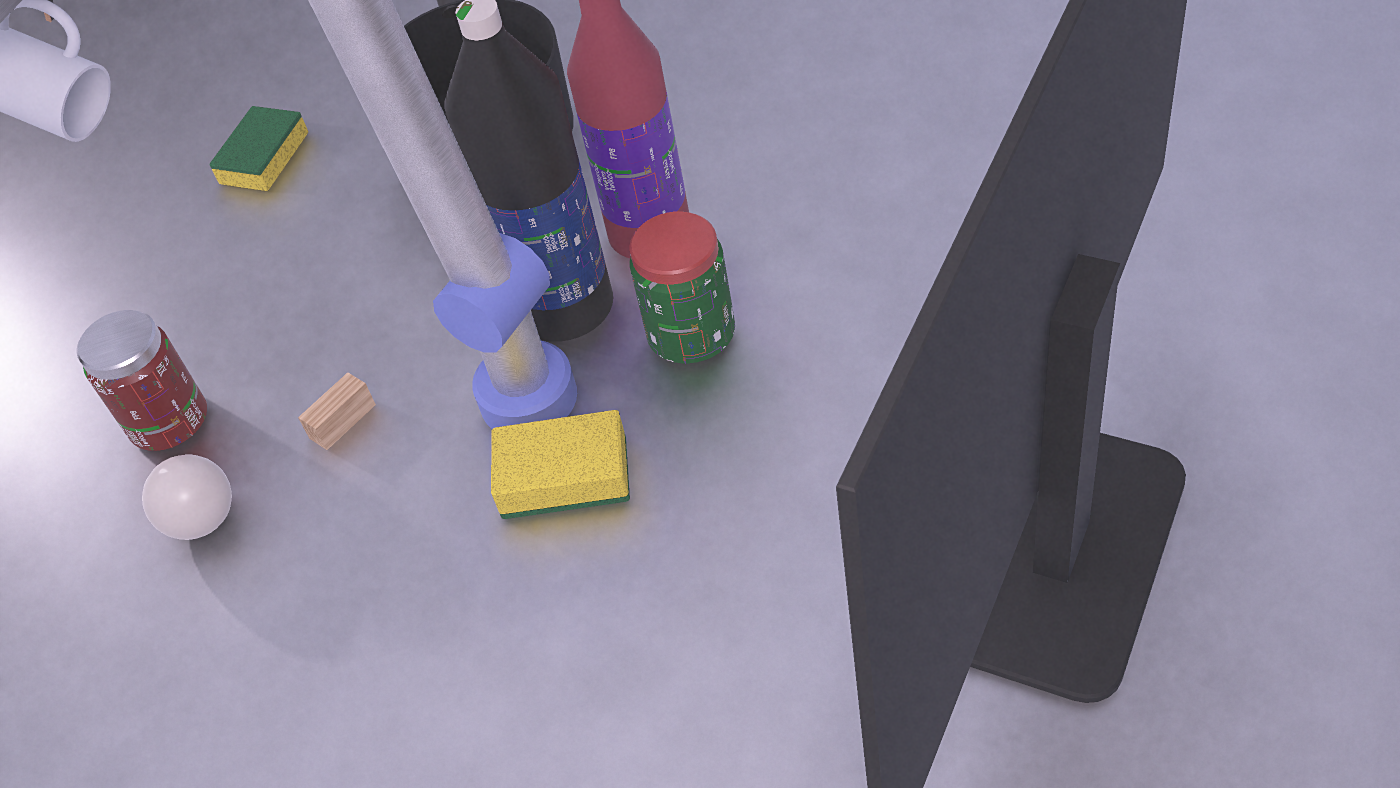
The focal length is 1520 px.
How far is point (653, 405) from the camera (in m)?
1.233
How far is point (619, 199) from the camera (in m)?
1.285
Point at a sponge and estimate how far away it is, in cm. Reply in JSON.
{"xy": [259, 148], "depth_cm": 146.4}
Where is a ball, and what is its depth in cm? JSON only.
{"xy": [186, 497], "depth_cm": 116.1}
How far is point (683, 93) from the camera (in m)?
1.475
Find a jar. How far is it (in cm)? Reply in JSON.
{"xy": [682, 287], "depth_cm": 118.3}
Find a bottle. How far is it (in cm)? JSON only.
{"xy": [528, 167], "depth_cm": 114.1}
